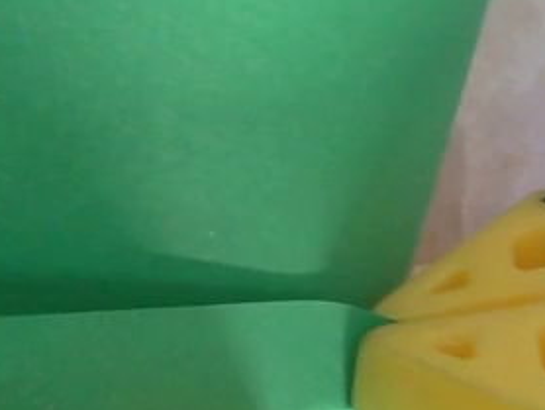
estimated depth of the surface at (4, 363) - 7 cm
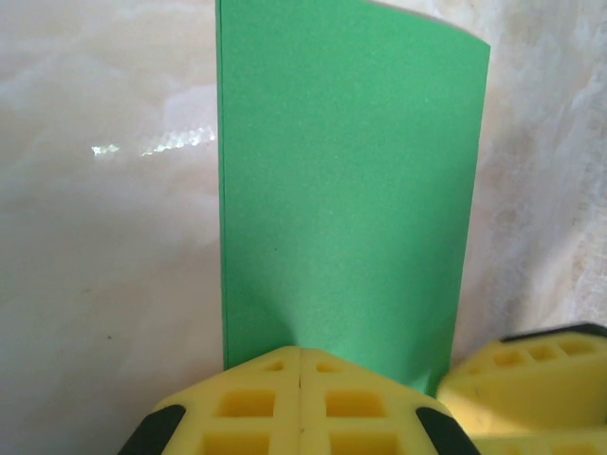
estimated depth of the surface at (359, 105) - 9 cm
